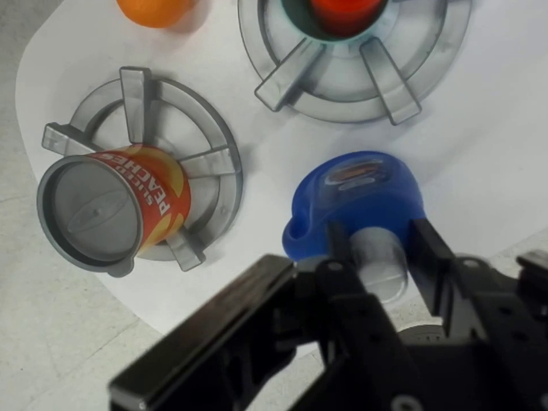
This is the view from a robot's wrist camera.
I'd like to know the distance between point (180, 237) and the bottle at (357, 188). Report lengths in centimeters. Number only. 15.1
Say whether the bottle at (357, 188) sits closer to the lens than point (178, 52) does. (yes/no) Yes.
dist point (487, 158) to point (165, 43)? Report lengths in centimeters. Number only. 21.8
